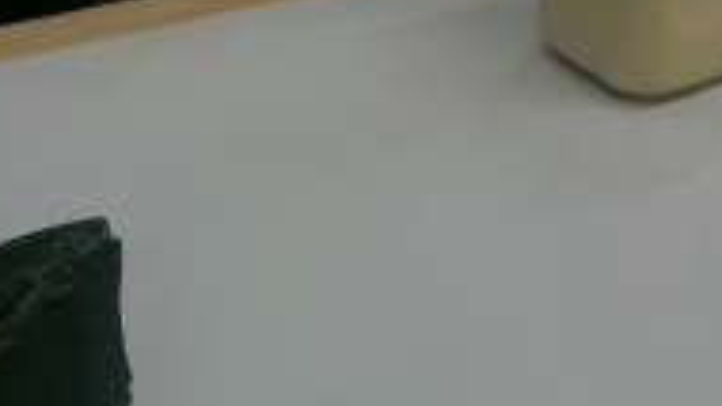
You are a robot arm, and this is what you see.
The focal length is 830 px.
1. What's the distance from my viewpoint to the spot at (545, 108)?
Somewhere near 0.336 m.
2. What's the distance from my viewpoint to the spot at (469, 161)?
Somewhere near 0.310 m.
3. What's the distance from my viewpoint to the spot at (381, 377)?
Somewhere near 0.229 m.
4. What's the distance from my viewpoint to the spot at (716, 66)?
Somewhere near 0.327 m.
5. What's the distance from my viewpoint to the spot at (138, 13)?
Somewhere near 0.499 m.
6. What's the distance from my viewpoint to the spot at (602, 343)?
Somewhere near 0.230 m.
